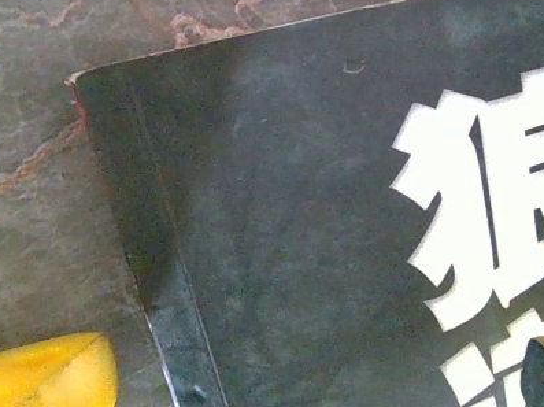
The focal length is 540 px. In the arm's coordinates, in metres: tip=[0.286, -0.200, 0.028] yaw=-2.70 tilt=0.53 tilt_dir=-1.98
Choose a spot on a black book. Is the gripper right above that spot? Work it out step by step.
Black book: at (367, 199)
Spot straight below the gripper: (304, 359)
Offset right in the image ≈ 0.011 m
Offset up in the image ≈ 0.029 m
Image right, in the arm's axes = (cos(yaw), sin(yaw)) = (cos(-2.70), sin(-2.70)) = (-0.904, -0.427)
Image up, in the arm's axes = (-sin(yaw), cos(yaw)) = (0.427, -0.904)
Move = offset right · image right + offset up · image up = 0.011 · (-0.904, -0.427) + 0.029 · (0.427, -0.904) = (0.002, -0.031) m
Target = tip + move = (0.286, -0.200) + (0.002, -0.031) = (0.288, -0.231) m
Length of the move = √(0.002² + (-0.031)²) = 0.031 m
Lined up (within 0.02 m)? 0.031 ≥ 0.02, so no
